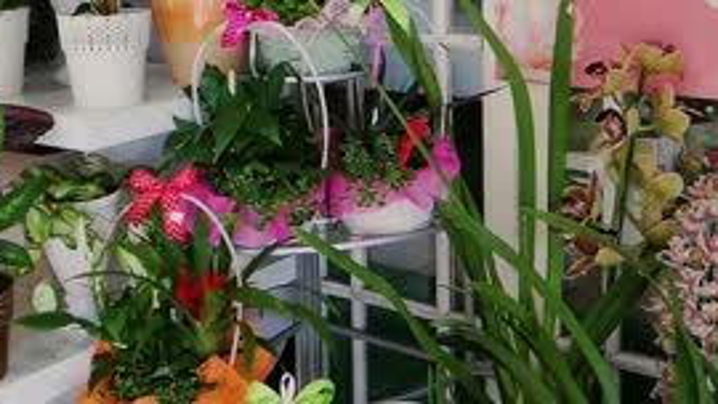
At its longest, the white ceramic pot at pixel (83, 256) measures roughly 0.16 metres.
